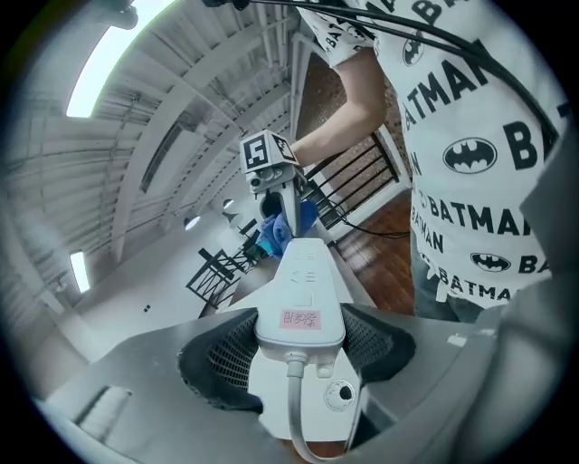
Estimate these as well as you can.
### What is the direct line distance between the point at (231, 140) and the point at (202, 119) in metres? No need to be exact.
1.1 metres.

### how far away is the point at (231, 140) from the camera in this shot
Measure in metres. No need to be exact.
2.6 metres.

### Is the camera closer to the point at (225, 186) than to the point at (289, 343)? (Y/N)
N.

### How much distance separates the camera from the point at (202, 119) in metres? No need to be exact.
1.5 metres.

